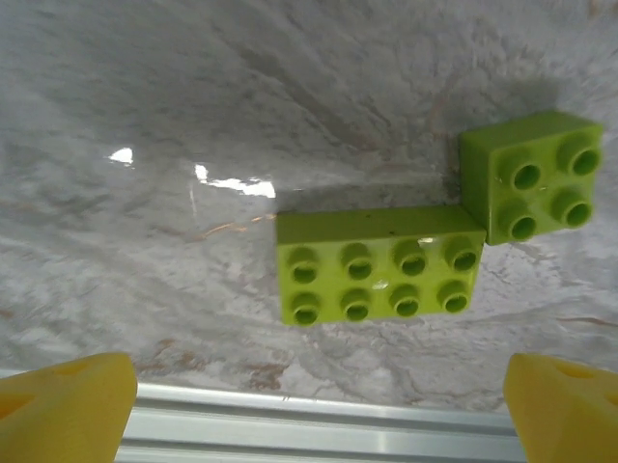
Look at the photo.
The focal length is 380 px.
Q: Depth of the spot at (236, 114) from the viewer, in inches?
A: 4.2 inches.
Q: Estimate the true distance between the spot at (312, 434) and the spot at (120, 258). Measure in inches.
A: 5.0 inches.
Q: At what distance from the camera does the spot at (513, 86) appear, in inches?
A: 4.4 inches.
Q: how far the spot at (442, 113) from the spot at (513, 86)
Measure in inches.
A: 0.9 inches.
Q: How far apart are the spot at (578, 156) and the spot at (65, 57) in real space, point to point, in inches?
A: 5.5 inches.
Q: Determine whether the spot at (312, 434) is positioned farther from the camera than the spot at (120, 258). True or false?
A: True.
